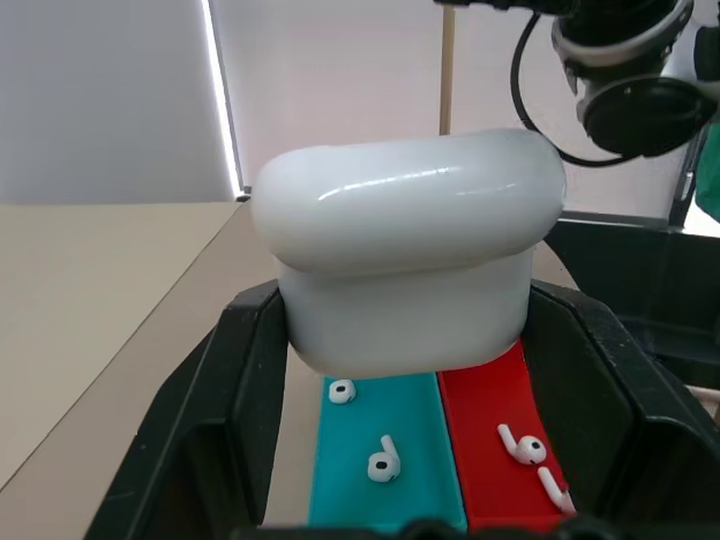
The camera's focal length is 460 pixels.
1. Estimate the distance that separates the point at 547,432 and the glossy case located at 405,263. Answer in a sentence.
Measured point to point, the point at 547,432 and the glossy case located at 405,263 are 4.2cm apart.
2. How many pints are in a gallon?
eight pints
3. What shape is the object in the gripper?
It is a rounded, pillow-like block with a seam across it.
4. How far back from the lens is the point at 695,39? Answer in a sentence.
From the viewpoint of this photo, the point at 695,39 is 24.0cm away.
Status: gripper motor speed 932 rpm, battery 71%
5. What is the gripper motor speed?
932 rpm
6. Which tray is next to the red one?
the teal tray
7. Checking: how far is the point at 712,114 from the point at 339,405? Answer in a sentence.
The distance of the point at 712,114 from the point at 339,405 is about 28.5cm.
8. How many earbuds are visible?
four
